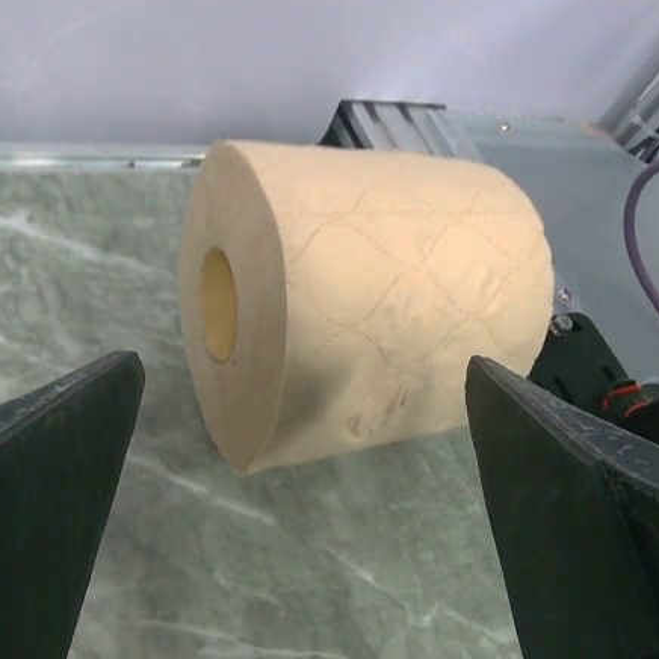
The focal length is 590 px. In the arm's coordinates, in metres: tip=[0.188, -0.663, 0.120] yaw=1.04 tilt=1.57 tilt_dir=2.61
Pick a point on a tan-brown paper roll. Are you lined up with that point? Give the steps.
Tan-brown paper roll: pixel (348, 277)
Going straight down, the gripper lands at: (268, 474)
Offset right in the picture ≈ 0.007 m
Offset up in the picture ≈ 0.036 m
Picture right, in the arm's axes = (cos(yaw), sin(yaw)) = (cos(1.04), sin(1.04)) = (0.506, 0.862)
Picture up, in the arm's axes = (-sin(yaw), cos(yaw)) = (-0.862, 0.506)
Move = offset right × picture right + offset up × picture up = 0.007 × (0.506, 0.862) + 0.036 × (-0.862, 0.506) = (-0.027, 0.024) m
Goal = tip + move = (0.188, -0.663) + (-0.027, 0.024) = (0.161, -0.639) m
Distance to move = √((-0.027)² + 0.024²) = 0.036 m
Lined up (within 0.02 m)? 0.036 ≥ 0.02, so no
